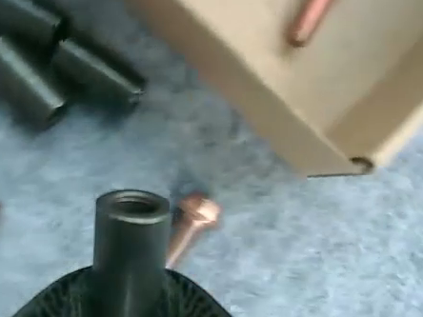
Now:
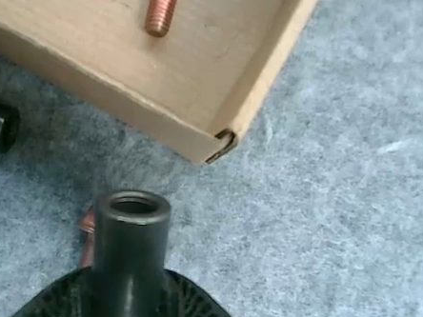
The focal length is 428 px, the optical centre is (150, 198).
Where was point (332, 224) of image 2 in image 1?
[401, 258]
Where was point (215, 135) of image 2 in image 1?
[350, 159]
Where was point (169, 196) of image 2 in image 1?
[262, 198]
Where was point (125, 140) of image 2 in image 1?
[236, 135]
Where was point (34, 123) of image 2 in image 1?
[156, 98]
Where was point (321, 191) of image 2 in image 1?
[400, 227]
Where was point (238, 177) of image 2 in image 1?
[330, 196]
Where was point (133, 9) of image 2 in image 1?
[277, 13]
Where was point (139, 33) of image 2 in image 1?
[277, 37]
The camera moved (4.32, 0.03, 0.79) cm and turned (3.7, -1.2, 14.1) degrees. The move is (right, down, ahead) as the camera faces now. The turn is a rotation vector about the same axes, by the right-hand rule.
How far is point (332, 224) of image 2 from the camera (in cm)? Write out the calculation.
In image 1: (401, 258)
Lens distortion: small
Without the rotation = (401, 258) rotated by (-3.7, 1.2, -14.1) degrees = (425, 221)
Parallax in x = 425 - 332 = 93 px
Pixels from centre = 425 - 150 = 275 px
Depth = (focal length · move right - pixels from centre · move ahead) / parallax = (428 · 4.32 - 275 · 0.79) / 93 = (1848.96 - 217.25) / 93 = 1631.71 / 93 = 17.5 cm
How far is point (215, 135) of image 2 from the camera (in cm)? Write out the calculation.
In image 1: (350, 159)
Lens distortion: small
Without the rotation = (350, 159) rotated by (-3.7, 1.2, -14.1) degrees = (347, 138)
Parallax in x = 347 - 215 = 132 px
Pixels from centre = 347 - 150 = 197 px
Depth = (focal length · move right - pixels from centre · move ahead) / parallax = (428 · 4.32 - 197 · 0.79) / 132 = (1848.96 - 155.63) / 132 = 1693.33 / 132 = 12.8 cm
